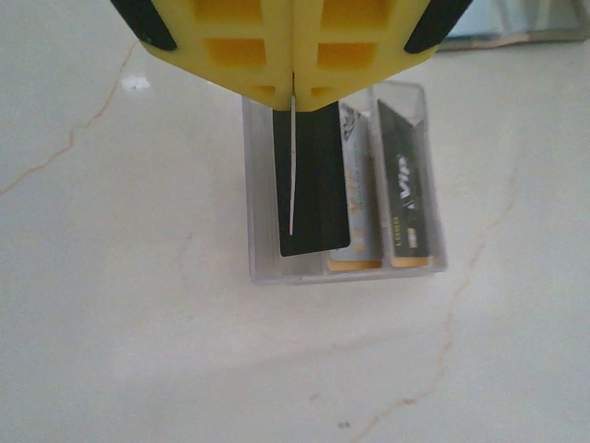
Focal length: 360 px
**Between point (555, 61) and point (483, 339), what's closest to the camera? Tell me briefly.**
Looks like point (483, 339).

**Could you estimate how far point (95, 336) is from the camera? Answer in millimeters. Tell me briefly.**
Looks like 203 mm.

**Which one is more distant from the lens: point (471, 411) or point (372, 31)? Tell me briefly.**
Probably point (471, 411).

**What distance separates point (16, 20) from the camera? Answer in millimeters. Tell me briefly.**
Estimated at 226 mm.

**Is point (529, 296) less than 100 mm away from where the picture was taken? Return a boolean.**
false

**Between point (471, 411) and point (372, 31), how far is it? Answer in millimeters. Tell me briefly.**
Just about 237 mm.

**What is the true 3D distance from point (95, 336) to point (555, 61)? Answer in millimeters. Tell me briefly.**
Close to 363 mm.

